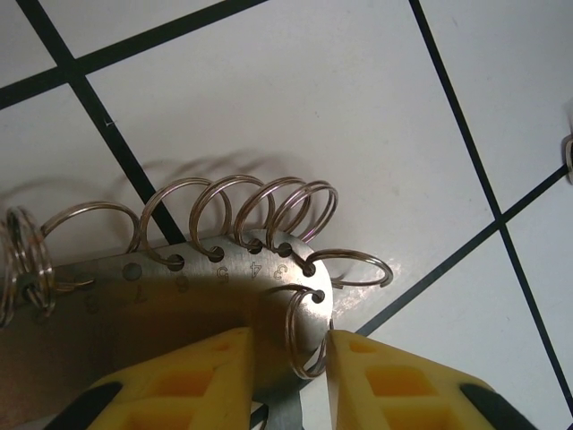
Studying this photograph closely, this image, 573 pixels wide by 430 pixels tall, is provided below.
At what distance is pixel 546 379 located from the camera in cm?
14.3

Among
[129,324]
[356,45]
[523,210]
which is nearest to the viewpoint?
[129,324]

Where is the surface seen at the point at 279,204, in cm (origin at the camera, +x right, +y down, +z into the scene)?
(-0.1, -0.3, 9.9)

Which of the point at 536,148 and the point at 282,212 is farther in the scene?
the point at 536,148

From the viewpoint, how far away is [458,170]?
121 mm

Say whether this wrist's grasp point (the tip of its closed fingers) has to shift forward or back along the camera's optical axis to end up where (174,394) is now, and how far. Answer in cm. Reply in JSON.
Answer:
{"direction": "back", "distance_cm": 2.1}

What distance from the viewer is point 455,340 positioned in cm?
12.4

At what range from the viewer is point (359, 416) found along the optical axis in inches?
2.23

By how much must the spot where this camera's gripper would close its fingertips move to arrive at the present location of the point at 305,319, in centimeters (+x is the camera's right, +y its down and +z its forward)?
(0.4, -0.6, 0.4)

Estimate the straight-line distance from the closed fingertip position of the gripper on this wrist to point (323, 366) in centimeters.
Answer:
1.7

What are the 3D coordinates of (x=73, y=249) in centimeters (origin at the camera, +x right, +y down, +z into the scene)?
(-4.9, 0.8, 8.2)

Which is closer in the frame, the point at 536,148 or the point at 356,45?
the point at 356,45

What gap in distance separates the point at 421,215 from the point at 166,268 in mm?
81

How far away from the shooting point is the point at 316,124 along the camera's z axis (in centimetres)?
10.2

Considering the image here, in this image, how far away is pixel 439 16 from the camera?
0.12 meters

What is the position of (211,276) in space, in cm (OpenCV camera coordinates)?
(-1.8, 1.5, 8.8)

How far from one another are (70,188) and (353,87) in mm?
81

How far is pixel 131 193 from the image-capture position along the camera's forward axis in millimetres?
85

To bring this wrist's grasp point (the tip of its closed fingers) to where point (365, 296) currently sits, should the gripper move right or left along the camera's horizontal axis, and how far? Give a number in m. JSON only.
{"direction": "right", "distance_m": 0.024}

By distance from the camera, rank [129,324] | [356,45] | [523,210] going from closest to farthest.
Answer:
[129,324] < [356,45] < [523,210]

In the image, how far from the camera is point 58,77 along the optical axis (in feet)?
0.26

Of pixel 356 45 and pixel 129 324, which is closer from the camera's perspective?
pixel 129 324

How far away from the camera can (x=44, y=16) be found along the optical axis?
78 millimetres

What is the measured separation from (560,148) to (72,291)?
0.17 meters

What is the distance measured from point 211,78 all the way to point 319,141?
3.4cm

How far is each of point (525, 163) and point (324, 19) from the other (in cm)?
9.3

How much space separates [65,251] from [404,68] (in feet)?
0.35
